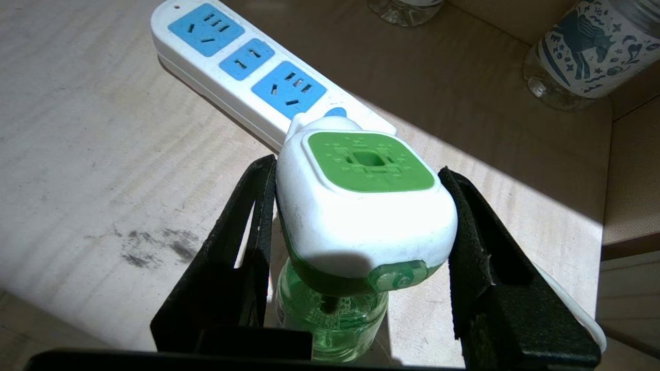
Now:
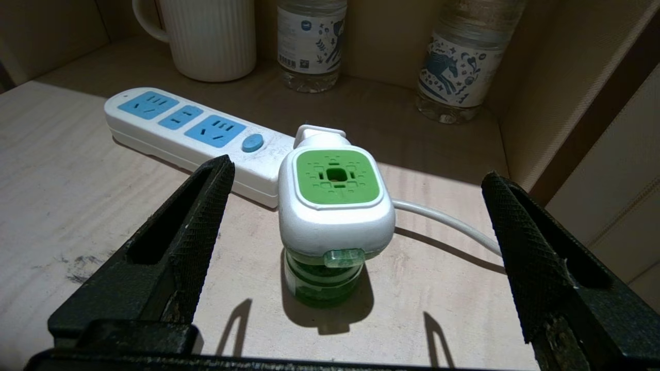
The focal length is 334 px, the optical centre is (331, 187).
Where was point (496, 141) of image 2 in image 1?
[603, 146]
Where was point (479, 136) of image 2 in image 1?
[585, 134]
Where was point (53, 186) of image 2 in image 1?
[95, 125]
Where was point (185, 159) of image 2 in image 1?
[250, 122]
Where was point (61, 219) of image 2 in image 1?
[108, 175]
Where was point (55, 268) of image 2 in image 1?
[109, 241]
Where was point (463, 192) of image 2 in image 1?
[550, 213]
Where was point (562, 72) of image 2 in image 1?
out of view
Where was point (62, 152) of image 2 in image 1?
[99, 73]
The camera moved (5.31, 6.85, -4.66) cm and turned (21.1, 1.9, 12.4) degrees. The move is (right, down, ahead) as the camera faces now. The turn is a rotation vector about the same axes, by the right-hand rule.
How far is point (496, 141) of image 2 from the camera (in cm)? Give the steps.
Match in image 1: (603, 146)
Lens distortion: small
Without the rotation = (603, 146) rotated by (-21.1, -1.9, -12.4) degrees = (582, 214)
Parallax in x = 582 − 496 = 86 px
Pixels from centre = 582 − 331 = 251 px
Depth = (focal length × move right − pixels from centre × move ahead) / parallax = (334 × 5.31 − 251 × (-4.66)) / 86 = (1773.54 − (-1169.66)) / 86 = 2943.2 / 86 = 34.2 cm
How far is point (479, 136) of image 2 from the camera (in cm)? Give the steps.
Match in image 1: (585, 134)
Lens distortion: small
Without the rotation = (585, 134) rotated by (-21.1, -1.9, -12.4) degrees = (560, 207)
Parallax in x = 560 − 479 = 81 px
Pixels from centre = 560 − 331 = 229 px
Depth = (focal length × move right − pixels from centre × move ahead) / parallax = (334 × 5.31 − 229 × (-4.66)) / 81 = (1773.54 − (-1067.14)) / 81 = 2840.68 / 81 = 35.1 cm
